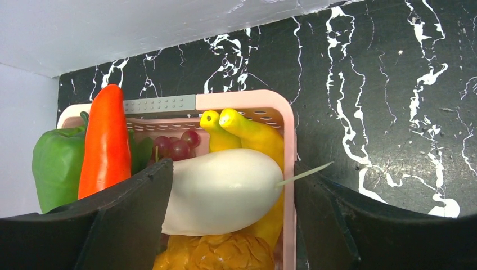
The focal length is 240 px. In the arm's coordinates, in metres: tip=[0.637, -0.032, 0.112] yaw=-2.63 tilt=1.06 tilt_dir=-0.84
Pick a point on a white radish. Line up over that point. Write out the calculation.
White radish: at (227, 182)
Spot straight below the gripper: (230, 166)
Gap right in the picture ~ 0.006 m
Gap up in the picture ~ -0.009 m
Picture right, in the arm's axes = (cos(yaw), sin(yaw)) = (cos(-2.63), sin(-2.63)) = (-0.872, -0.490)
Picture up, in the arm's axes = (-sin(yaw), cos(yaw)) = (0.490, -0.872)
Move = gap right * picture right + gap up * picture up = 0.006 * (-0.872, -0.490) + (-0.009) * (0.490, -0.872) = (-0.010, 0.005) m
New position = tip + move = (0.637, -0.032) + (-0.010, 0.005) = (0.627, -0.027) m
Length of the move = sqrt((-0.010)**2 + 0.005**2) = 0.011 m
Lined up before the move (within 0.02 m)? 0.011 < 0.02, so yes
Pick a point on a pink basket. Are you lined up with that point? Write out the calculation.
Pink basket: at (260, 104)
Spot straight below the gripper: (230, 166)
Gap right in the picture ~ 0.019 m
Gap up in the picture ~ 0.038 m
Picture right, in the arm's axes = (cos(yaw), sin(yaw)) = (cos(-2.63), sin(-2.63)) = (-0.872, -0.490)
Picture up, in the arm's axes = (-sin(yaw), cos(yaw)) = (0.490, -0.872)
Move = gap right * picture right + gap up * picture up = 0.019 * (-0.872, -0.490) + 0.038 * (0.490, -0.872) = (0.002, -0.042) m
New position = tip + move = (0.637, -0.032) + (0.002, -0.042) = (0.639, -0.074) m
Length of the move = sqrt(0.002**2 + (-0.042)**2) = 0.042 m
Lined up (within 0.02 m)? 0.042 >= 0.02, so no
